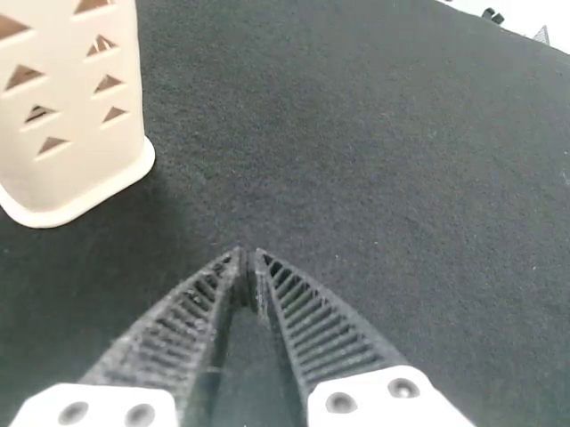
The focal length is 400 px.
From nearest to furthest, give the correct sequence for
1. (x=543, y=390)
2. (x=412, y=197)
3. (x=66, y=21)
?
1. (x=66, y=21)
2. (x=543, y=390)
3. (x=412, y=197)

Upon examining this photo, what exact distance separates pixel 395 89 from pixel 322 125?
74mm

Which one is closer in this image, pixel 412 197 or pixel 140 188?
pixel 140 188

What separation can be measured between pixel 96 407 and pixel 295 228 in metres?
0.14

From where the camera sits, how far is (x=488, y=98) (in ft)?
1.02

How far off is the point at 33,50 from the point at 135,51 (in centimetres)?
4.1

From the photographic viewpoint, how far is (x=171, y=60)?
26.0cm

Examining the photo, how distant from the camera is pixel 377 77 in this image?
295mm

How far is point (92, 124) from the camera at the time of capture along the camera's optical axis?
6.48 inches

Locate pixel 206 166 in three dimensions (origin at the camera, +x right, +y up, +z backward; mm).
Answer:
(-40, 22, -220)

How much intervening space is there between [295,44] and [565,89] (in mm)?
238

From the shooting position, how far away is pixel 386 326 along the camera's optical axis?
0.19 metres

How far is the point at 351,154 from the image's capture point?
248 millimetres

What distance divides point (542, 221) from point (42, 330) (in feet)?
0.90

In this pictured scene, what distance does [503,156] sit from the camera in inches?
10.90

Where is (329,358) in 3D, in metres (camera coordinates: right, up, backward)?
(0.011, -0.034, -0.091)

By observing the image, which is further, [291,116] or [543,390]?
[291,116]

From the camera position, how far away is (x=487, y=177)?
0.860 ft

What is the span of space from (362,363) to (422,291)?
0.13 metres

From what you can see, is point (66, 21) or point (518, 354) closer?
point (66, 21)

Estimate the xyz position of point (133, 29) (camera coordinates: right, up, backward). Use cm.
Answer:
(-5.5, 6.6, -15.1)

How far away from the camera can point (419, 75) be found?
0.31 m

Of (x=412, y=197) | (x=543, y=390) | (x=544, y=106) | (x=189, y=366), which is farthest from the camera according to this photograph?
(x=544, y=106)
